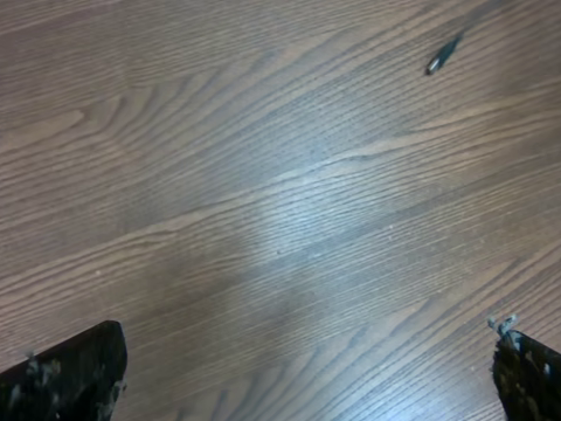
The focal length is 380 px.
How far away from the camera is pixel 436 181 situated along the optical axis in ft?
1.221

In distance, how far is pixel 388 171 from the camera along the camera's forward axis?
14.61 inches

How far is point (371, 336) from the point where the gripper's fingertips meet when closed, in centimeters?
28.8

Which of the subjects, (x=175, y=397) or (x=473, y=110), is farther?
(x=473, y=110)

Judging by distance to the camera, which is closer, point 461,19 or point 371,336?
point 371,336

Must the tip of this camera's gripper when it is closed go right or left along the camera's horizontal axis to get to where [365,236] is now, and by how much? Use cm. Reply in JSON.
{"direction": "right", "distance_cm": 7.5}

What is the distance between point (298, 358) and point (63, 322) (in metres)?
0.209

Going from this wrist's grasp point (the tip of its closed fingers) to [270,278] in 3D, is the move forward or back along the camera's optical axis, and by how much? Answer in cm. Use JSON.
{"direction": "forward", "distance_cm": 26.3}

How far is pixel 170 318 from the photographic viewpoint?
0.351m

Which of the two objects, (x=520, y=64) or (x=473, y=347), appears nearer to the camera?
(x=473, y=347)

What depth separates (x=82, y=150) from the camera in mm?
361

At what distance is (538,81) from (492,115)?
69 millimetres

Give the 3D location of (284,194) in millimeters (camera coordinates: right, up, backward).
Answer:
(5, 15, -365)

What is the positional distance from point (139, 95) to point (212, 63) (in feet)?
0.242

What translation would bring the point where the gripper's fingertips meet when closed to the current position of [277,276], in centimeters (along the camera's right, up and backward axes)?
(-1.0, -2.8, -26.3)

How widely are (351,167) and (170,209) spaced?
0.176 meters

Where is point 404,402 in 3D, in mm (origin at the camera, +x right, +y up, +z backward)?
(120, -185, -354)

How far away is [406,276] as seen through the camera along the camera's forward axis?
0.363 m

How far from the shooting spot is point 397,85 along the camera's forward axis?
37.9cm

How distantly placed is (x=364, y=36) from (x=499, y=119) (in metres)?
0.167

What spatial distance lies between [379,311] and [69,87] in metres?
0.357

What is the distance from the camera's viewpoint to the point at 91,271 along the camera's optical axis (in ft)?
1.155

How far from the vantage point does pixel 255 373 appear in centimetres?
35.1

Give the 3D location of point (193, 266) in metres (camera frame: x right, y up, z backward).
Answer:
(-0.079, -0.051, -0.356)

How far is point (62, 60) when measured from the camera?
36.7 centimetres
